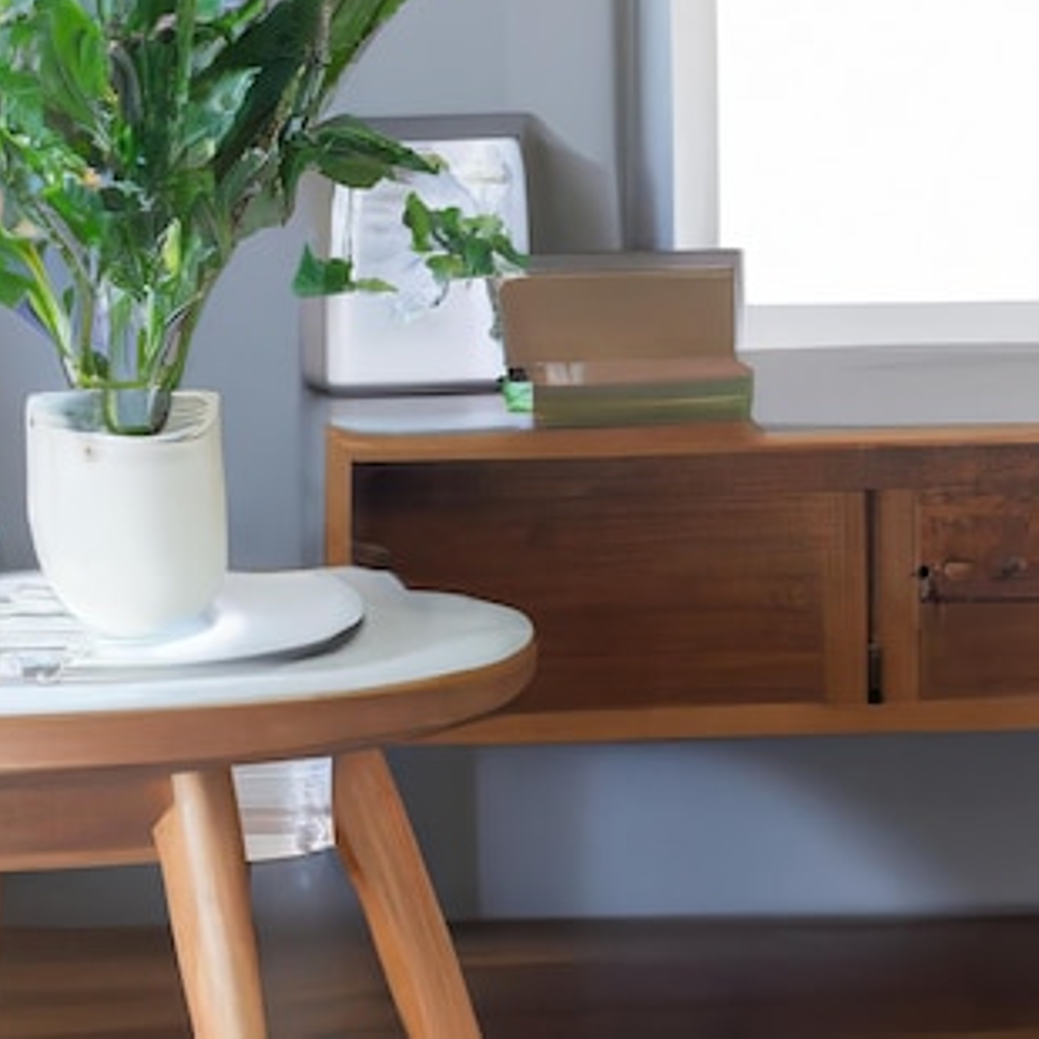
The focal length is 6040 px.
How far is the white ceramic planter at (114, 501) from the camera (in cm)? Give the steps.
Endpoints: (178, 391), (178, 635)
True size ~ 17.6 cm
Size in pixels = 635 - 391 = 244 px
Distance = focal length * true size / size in pixels = 6040 * 17.6 / 244 = 435.7 cm
